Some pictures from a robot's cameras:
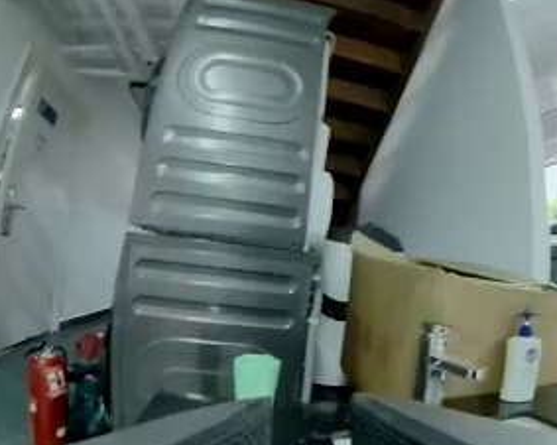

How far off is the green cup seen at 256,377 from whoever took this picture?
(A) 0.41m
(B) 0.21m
A
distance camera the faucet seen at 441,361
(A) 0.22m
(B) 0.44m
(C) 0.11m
B
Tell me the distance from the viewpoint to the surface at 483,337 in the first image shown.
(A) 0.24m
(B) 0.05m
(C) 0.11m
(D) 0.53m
D
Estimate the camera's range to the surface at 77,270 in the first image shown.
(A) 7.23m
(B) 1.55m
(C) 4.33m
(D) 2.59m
D
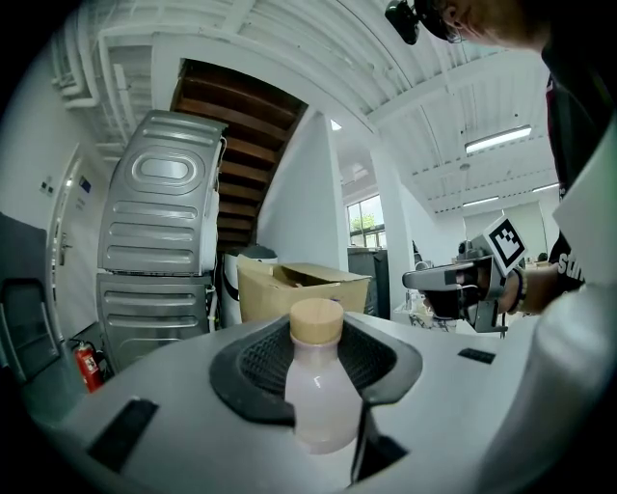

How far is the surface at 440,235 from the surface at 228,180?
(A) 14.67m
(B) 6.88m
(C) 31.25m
B
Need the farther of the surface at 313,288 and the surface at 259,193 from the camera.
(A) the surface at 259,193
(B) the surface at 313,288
A
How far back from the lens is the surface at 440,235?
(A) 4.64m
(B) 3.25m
A
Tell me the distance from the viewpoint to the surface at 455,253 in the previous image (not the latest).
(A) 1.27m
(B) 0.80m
A
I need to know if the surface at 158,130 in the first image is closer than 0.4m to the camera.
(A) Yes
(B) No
B
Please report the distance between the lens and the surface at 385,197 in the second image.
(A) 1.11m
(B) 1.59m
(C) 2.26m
B
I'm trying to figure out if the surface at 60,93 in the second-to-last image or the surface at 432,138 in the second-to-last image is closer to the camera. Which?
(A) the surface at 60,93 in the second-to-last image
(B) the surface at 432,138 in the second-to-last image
B
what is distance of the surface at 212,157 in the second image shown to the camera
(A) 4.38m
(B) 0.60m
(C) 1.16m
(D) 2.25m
B
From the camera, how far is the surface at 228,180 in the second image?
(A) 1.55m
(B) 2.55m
A
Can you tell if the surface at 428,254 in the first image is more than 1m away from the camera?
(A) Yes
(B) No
A
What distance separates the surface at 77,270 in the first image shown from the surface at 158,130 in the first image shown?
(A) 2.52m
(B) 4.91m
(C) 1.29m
A
